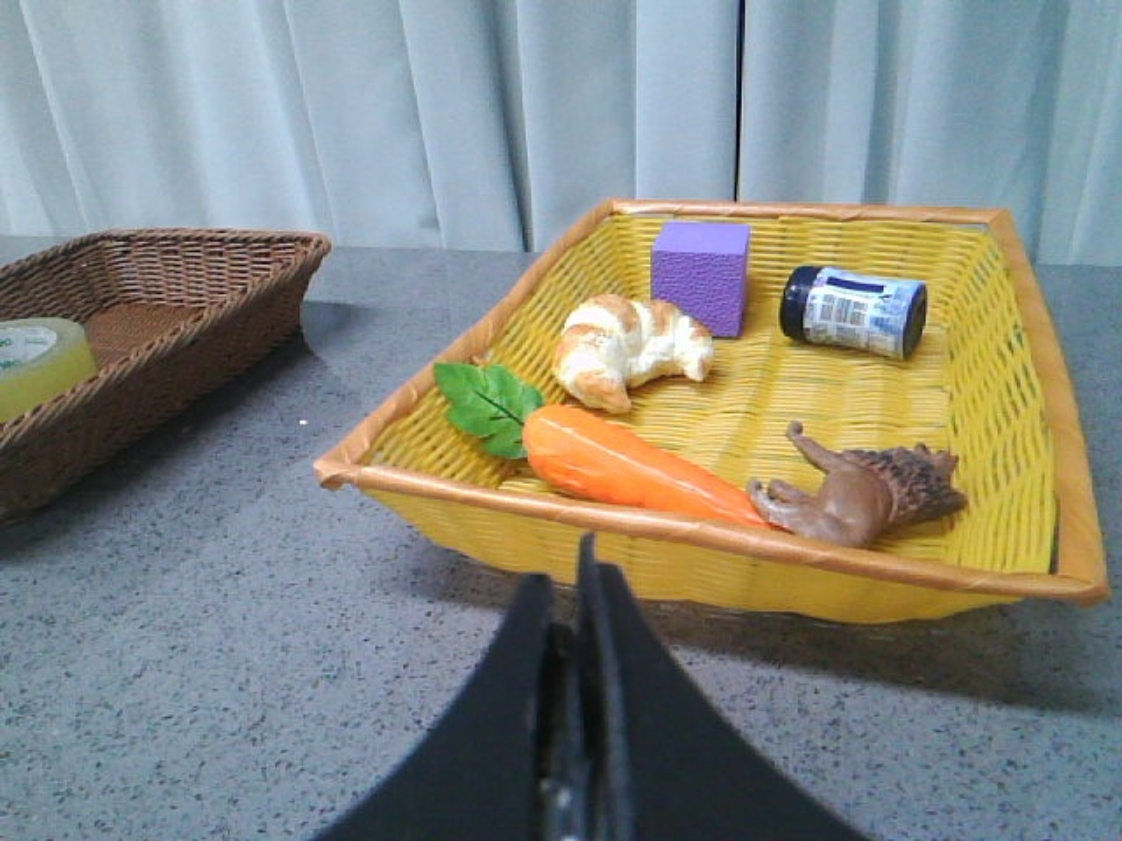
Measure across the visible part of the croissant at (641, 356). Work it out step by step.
Physical size ≈ 9.5 cm
Endpoints: (557, 347), (710, 364)
Size in pixels = √((710 - 557)² + (364 - 347)²) = 154 px
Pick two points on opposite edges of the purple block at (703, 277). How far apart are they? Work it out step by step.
Physical size ≈ 6.0 cm
Endpoints: (653, 275), (746, 280)
Size in pixels = √((746 - 653)² + (280 - 275)²) = 93 px
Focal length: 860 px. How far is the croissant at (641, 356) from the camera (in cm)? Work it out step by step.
Depth = focal length × physical size / size in pixels = 860 × 9.5 / 154 = 53.1 cm
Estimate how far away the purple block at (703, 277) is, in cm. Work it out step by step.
Depth = focal length × physical size / size in pixels = 860 × 6.0 / 93 = 55.5 cm
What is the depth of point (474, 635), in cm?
36.7
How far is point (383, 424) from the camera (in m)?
0.397
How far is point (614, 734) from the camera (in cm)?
7.5
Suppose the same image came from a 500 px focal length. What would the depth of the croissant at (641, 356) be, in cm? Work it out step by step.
Depth = focal length × physical size / size in pixels = 500 × 9.5 / 154 = 30.8 cm
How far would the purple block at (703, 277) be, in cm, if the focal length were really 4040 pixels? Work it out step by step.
Depth = focal length × physical size / size in pixels = 4040 × 6.0 / 93 = 260.6 cm
